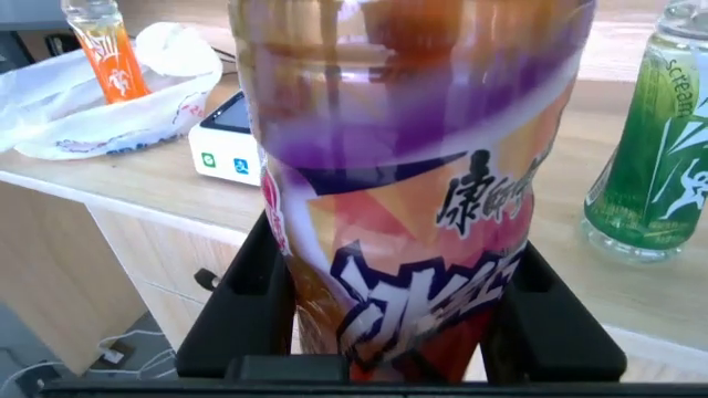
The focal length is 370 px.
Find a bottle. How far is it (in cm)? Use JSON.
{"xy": [112, 72], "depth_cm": 55.6}
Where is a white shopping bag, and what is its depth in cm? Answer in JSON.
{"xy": [60, 123], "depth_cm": 46.2}
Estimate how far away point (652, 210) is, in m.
0.26
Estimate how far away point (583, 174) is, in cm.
38.3
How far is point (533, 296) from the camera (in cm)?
8.0
